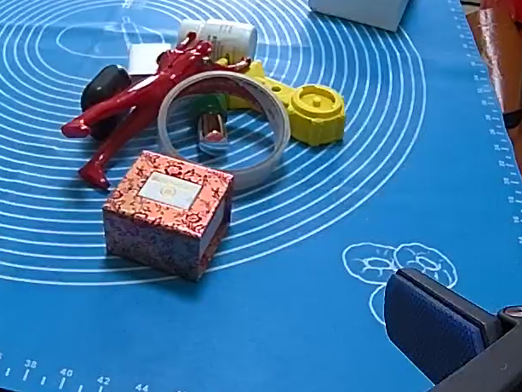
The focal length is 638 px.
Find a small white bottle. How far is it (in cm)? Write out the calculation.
Location: (224, 34)
Edges: (178, 33), (257, 44)
Apparent size = √((257 - 178)² + (44 - 33)²) = 80 px
Actual size ≈ 6.3 cm
Depth = focal length × actual size / apparent size = 638 × 6.3 / 80 = 50.2 cm
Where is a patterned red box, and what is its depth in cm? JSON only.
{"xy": [168, 215], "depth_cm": 33.3}
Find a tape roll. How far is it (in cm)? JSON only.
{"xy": [224, 126], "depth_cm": 42.7}
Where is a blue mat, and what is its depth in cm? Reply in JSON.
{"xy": [59, 211], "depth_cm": 38.4}
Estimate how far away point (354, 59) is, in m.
0.528
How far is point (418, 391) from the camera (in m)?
0.283
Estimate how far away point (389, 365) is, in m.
0.296
